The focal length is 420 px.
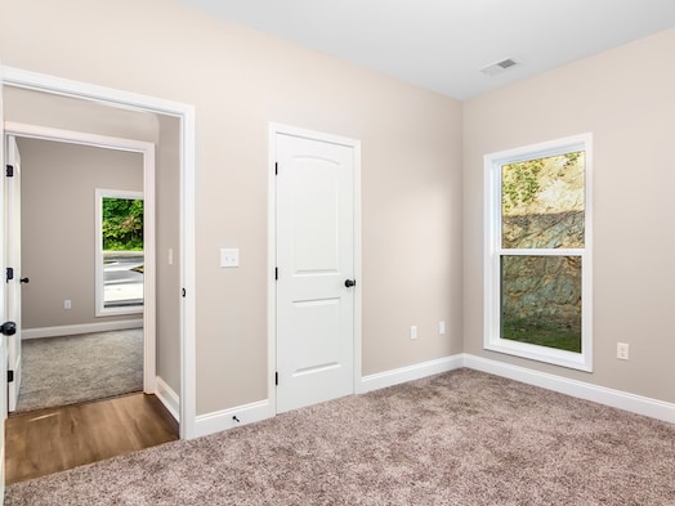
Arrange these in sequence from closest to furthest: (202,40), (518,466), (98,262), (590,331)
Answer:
(518,466) < (202,40) < (590,331) < (98,262)

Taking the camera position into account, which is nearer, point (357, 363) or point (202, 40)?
point (202, 40)

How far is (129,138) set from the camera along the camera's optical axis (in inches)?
136

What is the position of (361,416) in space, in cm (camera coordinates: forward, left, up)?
(295, -17, -115)

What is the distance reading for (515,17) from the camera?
2.69 metres

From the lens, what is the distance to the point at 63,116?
3327mm

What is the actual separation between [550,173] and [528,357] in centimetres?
161

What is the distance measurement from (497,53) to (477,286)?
80.1 inches

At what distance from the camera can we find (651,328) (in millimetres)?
2908

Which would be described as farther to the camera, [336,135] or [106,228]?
[106,228]

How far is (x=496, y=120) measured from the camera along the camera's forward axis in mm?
3890

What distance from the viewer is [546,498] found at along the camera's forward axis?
193 centimetres

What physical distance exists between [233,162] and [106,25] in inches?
38.7

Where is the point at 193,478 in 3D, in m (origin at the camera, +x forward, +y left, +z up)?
(2.18, 0.74, -1.16)

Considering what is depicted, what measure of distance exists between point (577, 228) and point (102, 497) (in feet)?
12.0

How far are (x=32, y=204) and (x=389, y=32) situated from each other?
5.28m

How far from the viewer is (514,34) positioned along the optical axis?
9.51 ft

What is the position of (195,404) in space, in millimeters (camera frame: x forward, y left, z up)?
(2654, 887, -951)

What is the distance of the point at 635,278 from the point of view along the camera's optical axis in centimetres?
299

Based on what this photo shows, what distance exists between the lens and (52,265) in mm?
5899

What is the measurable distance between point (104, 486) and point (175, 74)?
2304 millimetres

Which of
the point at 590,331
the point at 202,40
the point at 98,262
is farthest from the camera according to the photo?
the point at 98,262

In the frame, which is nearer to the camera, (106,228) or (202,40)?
(202,40)
